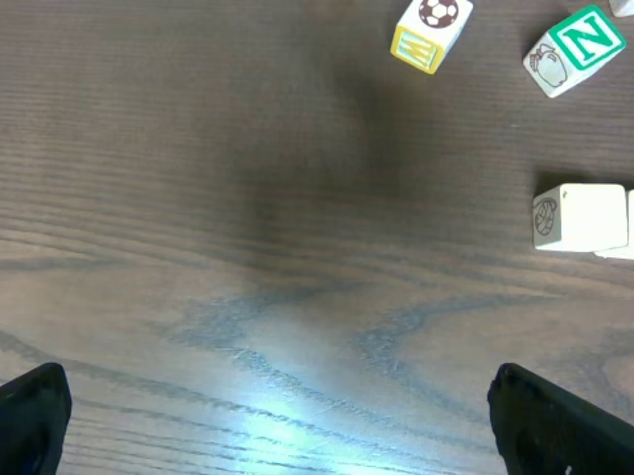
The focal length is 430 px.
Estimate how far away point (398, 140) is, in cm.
25.4
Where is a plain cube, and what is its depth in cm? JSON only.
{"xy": [579, 210], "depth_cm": 20.7}
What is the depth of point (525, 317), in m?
0.232
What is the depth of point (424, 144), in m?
0.252
